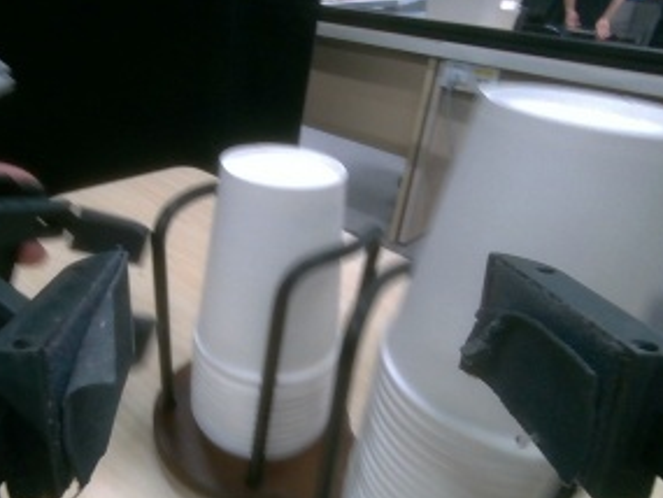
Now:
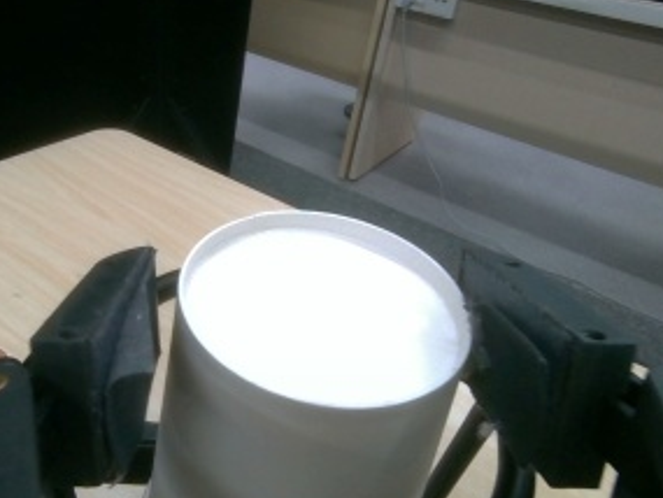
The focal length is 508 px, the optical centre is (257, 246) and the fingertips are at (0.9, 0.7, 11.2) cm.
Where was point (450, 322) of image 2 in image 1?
[337, 174]
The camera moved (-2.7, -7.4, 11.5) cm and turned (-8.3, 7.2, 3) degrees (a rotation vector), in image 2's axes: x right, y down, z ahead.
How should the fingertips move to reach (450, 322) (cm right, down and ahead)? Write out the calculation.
Match in image 1: (337, 174)
Lens distortion: small
With the camera's turn undone = (337, 174) rotated by (8.3, -7.2, -3) degrees = (268, 95)
Shift in y = 95 − 322 = -227 px
Pixels from centre = 95 − 246 = -151 px
Depth = (focal length × move down − pixels from centre × move ahead) ÷ shift = (508 × (-7.4) − (-151) × 11.5) ÷ (-227) = (-3759.2 − (-1736.5)) ÷ (-227) = -2022.7 ÷ (-227) = 8.9 cm
Right of the camera = (x − centre x) × depth ÷ focal length = (450 − 257) × 8.9 ÷ 508 = 3.4 cm
Down from the camera = (y − centre y) × depth ÷ focal length = (322 − 246) × 8.9 ÷ 508 = 1.3 cm
From the fingertips = (right, down, depth) − fingertips = (3.4, 1.3, 8.9) − (0.9, 0.7, 11.2) = (2.5, 0.6, -2.3) cm
Would closing now pinch that exact spot? maybe
